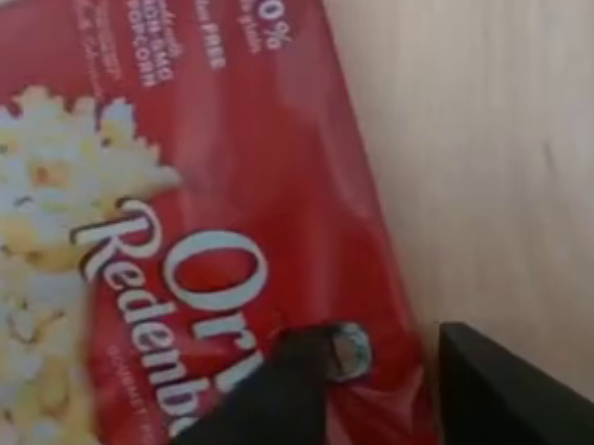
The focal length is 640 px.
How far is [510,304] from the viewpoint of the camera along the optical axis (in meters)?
0.101

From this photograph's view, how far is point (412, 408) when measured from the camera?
0.094 meters

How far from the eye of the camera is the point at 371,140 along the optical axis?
110 millimetres

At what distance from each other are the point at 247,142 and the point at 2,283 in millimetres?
48

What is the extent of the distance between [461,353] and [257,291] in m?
0.032

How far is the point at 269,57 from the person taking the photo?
10.1 cm

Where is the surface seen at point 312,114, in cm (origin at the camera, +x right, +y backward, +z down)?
(0.3, -10.0, -1.7)

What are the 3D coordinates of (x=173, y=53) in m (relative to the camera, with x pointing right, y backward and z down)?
(-0.020, -0.103, -0.027)

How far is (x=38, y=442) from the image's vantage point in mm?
103

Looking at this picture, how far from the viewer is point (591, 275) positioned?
0.098m

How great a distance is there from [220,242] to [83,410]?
35 mm

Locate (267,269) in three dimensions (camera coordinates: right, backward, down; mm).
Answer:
(-4, -98, 7)

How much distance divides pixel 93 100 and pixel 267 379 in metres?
0.056

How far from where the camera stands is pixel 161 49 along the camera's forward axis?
104mm

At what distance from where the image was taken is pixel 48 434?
0.338 feet

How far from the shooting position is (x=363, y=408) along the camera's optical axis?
9.4 centimetres

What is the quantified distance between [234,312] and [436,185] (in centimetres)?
3.9

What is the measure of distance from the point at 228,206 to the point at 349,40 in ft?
0.123
